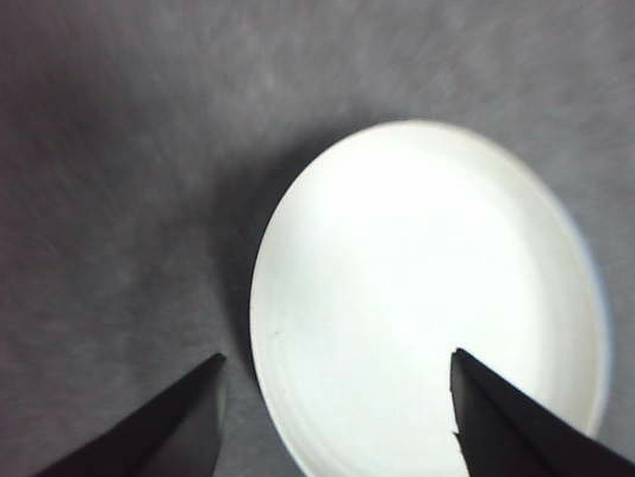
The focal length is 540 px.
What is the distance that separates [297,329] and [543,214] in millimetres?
157

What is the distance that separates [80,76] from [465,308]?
0.229 m

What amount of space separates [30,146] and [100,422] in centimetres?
12.8

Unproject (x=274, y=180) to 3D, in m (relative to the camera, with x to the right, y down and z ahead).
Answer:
(-0.022, -0.030, 0.283)

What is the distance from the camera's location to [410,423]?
0.893 ft

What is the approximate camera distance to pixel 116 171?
10.29 inches

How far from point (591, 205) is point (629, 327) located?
80 mm

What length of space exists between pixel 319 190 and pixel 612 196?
0.680ft

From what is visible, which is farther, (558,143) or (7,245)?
(558,143)

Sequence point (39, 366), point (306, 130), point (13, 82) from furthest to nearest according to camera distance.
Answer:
point (306, 130), point (13, 82), point (39, 366)

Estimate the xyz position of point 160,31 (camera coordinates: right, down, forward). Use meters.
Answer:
(-0.080, -0.106, 0.281)

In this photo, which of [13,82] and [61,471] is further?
[13,82]

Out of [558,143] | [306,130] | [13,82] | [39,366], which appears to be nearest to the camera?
[39,366]

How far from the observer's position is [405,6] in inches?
12.98

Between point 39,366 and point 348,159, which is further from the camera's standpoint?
point 348,159

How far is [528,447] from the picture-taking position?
3.15 inches

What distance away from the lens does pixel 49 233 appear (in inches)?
9.75

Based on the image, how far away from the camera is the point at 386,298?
283mm

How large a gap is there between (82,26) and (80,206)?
90 mm

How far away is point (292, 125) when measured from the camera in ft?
0.960

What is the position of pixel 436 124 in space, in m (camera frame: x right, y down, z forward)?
(0.065, -0.063, 0.294)

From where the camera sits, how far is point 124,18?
276 mm

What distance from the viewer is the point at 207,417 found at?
10.7cm
